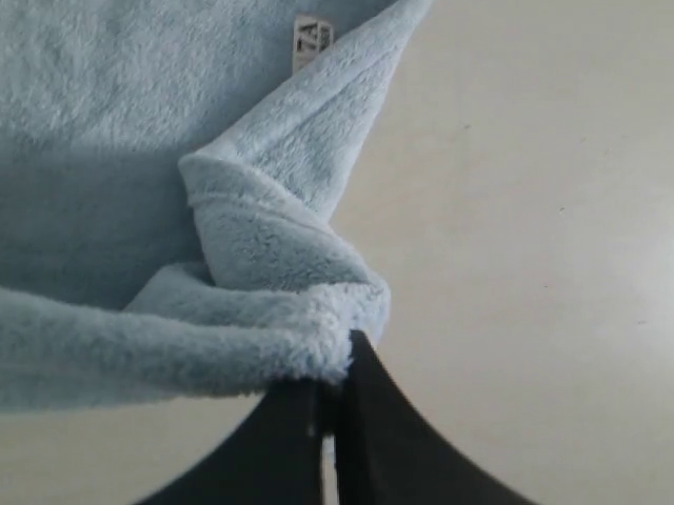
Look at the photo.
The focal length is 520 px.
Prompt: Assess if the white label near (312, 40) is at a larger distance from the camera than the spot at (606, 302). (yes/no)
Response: No.

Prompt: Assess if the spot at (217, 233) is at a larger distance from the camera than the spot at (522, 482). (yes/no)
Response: No.

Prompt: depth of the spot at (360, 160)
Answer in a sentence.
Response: It's about 274mm away.

